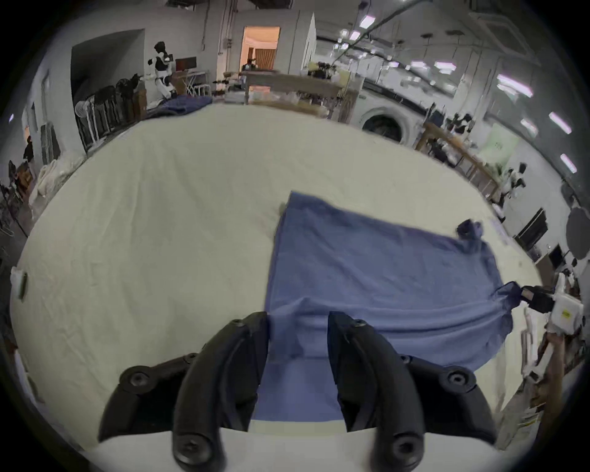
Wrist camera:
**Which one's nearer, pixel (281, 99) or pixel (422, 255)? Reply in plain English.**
Of the two, pixel (281, 99) and pixel (422, 255), the one nearest the camera is pixel (422, 255).

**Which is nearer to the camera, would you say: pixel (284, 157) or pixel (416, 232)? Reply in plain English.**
Of pixel (284, 157) and pixel (416, 232), the camera is closer to pixel (416, 232).

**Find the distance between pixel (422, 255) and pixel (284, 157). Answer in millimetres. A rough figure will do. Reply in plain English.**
Pixel (284, 157) lies at a distance from pixel (422, 255) of about 344 millimeters.

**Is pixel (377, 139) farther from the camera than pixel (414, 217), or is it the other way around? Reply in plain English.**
Between pixel (377, 139) and pixel (414, 217), the one lying at greater depth is pixel (377, 139).

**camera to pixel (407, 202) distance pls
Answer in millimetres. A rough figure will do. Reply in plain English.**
From where the picture was taken, pixel (407, 202) is about 364 millimeters away.

